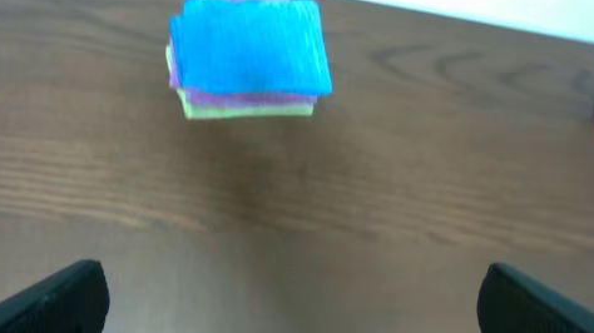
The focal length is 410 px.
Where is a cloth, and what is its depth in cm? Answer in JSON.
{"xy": [248, 43], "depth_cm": 42.5}
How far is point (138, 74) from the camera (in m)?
0.471
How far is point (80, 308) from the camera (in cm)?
8.6
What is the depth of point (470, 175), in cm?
51.1
